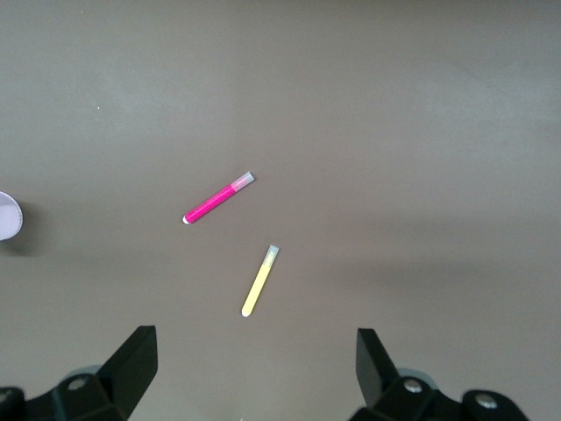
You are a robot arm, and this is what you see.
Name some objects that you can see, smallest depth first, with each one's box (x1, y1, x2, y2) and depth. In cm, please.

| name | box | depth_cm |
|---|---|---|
| white cup | [0, 192, 23, 241] | 53.8 |
| pink marker | [182, 172, 254, 225] | 54.1 |
| yellow marker | [242, 245, 279, 317] | 57.0 |

